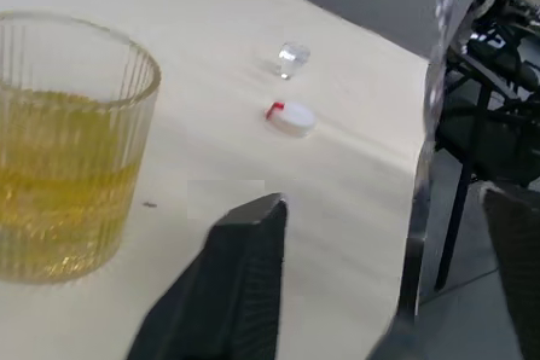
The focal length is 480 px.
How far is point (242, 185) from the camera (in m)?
0.313
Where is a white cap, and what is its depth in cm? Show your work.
Position in the image: (289, 117)
Endpoints: (271, 107), (312, 128)
Span in the image = √((312 − 271)² + (128 − 107)²) = 46 px
Physical span ≈ 3.8 cm
Distance from the camera = focal length × physical span ÷ span in the image = 480 × 3.8 ÷ 46 = 39.7 cm
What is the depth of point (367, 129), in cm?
44.9
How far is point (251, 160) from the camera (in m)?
0.340
